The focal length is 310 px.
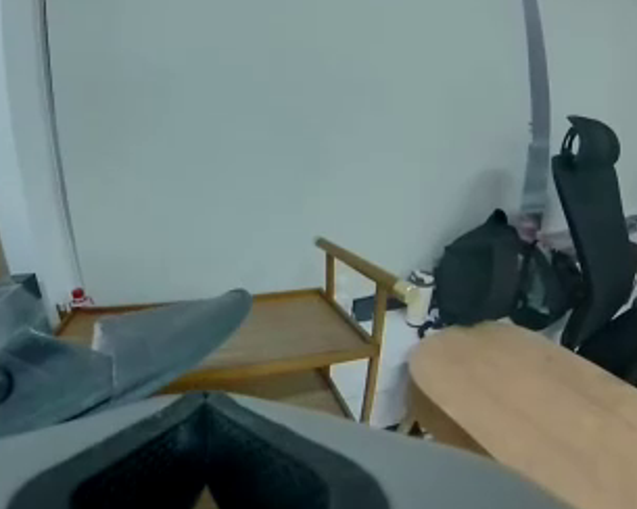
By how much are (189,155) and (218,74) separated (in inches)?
9.28

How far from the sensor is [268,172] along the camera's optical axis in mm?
861

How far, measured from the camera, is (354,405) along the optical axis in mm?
991

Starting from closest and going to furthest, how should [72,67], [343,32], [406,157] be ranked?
[72,67]
[343,32]
[406,157]

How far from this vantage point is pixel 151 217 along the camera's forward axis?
76.4 centimetres

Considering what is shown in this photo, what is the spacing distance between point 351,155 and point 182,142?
19.47 inches

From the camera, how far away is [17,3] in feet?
1.27

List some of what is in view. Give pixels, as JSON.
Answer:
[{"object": "held slipper", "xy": [99, 351]}]

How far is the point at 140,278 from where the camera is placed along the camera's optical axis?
0.80 metres

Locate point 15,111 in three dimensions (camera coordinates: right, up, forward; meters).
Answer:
(-0.640, 0.325, 0.437)

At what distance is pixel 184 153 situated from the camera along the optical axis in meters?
0.75

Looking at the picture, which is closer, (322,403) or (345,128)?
(322,403)

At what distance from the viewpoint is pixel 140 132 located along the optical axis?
0.69m

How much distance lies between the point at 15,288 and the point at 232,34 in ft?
2.72

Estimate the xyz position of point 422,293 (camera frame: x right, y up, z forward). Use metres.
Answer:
(0.352, -0.129, 1.103)

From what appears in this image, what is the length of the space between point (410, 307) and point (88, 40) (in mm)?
1306

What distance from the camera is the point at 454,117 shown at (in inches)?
41.77
